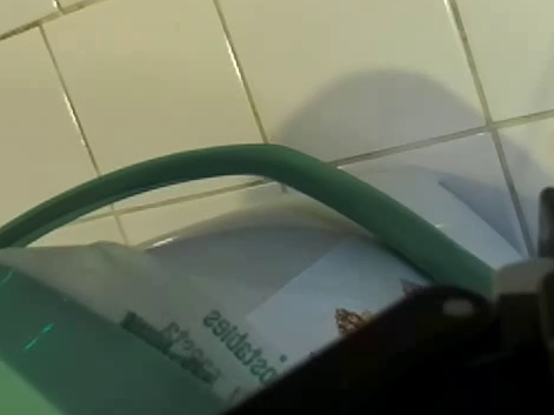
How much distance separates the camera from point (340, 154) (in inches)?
15.46

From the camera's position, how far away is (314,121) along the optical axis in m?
0.394

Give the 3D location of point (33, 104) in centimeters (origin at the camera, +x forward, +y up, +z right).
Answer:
(49.2, 5.7, -12.7)

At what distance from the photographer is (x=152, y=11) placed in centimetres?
42.3

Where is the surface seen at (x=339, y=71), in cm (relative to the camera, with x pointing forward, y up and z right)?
(37.7, 6.0, 2.7)

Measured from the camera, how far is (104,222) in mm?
496

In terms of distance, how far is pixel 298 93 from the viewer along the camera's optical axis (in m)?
0.393

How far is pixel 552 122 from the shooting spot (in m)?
0.329

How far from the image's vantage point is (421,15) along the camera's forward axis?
13.58 inches

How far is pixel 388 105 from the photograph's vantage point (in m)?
0.369

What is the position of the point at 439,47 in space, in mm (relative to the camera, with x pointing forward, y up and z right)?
(345, 66, 66)

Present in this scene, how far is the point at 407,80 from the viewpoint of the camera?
359 mm
